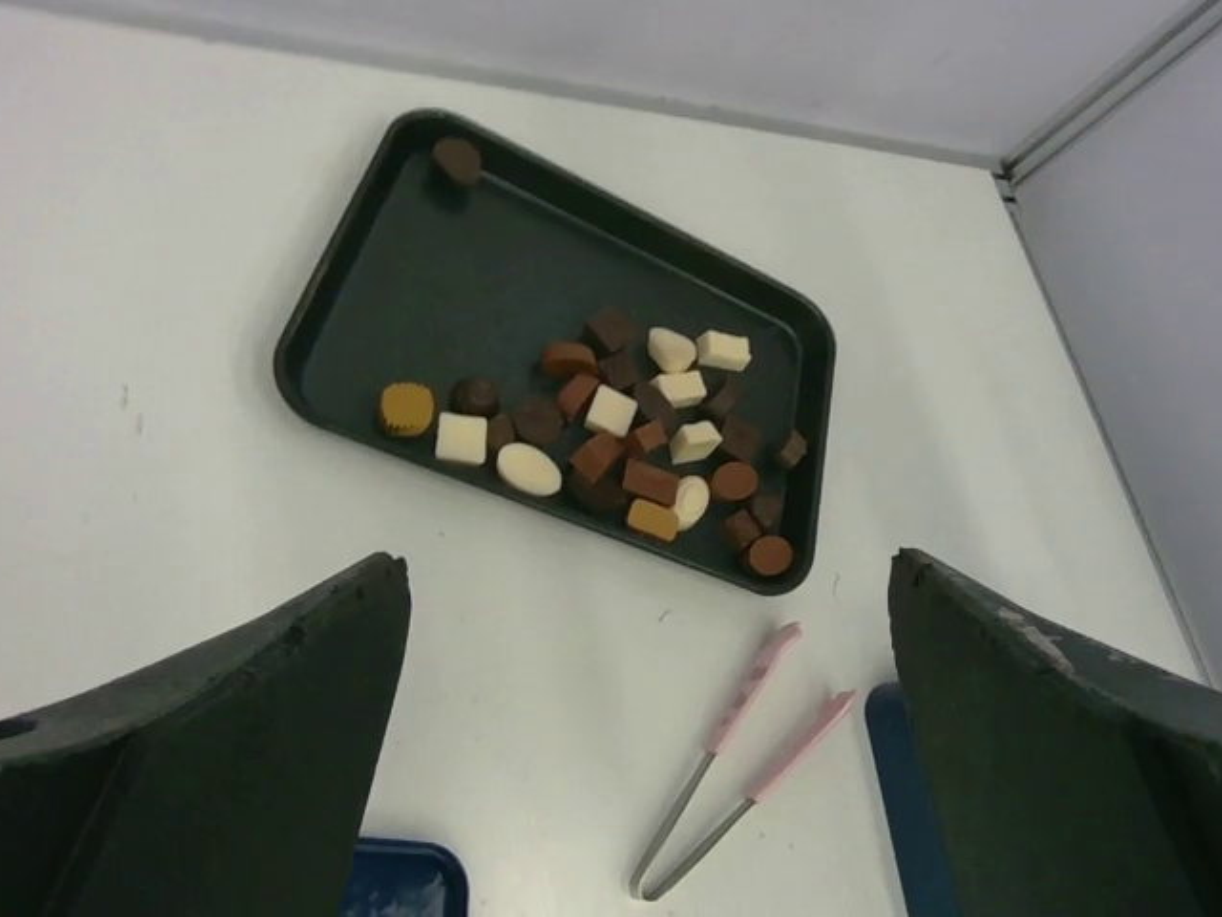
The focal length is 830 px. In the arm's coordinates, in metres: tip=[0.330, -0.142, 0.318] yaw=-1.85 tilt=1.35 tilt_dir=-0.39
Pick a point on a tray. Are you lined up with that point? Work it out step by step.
Tray: at (466, 276)
Spot straight below the gripper: (375, 747)
Offset right in the picture: about 0.017 m
Offset up in the picture: about 0.284 m
Picture right, in the arm's axes = (cos(yaw), sin(yaw)) = (cos(-1.85), sin(-1.85)) = (-0.276, -0.961)
Picture up, in the arm's axes = (-sin(yaw), cos(yaw)) = (0.961, -0.276)
Move = offset right * picture right + offset up * picture up = 0.017 * (-0.276, -0.961) + 0.284 * (0.961, -0.276) = (0.268, -0.095) m
Goal = tip + move = (0.330, -0.142) + (0.268, -0.095) = (0.598, -0.237) m
Length of the move = sqrt(0.268^2 + (-0.095)^2) = 0.284 m
Lined up (within 0.02 m)? 0.284 >= 0.02, so no
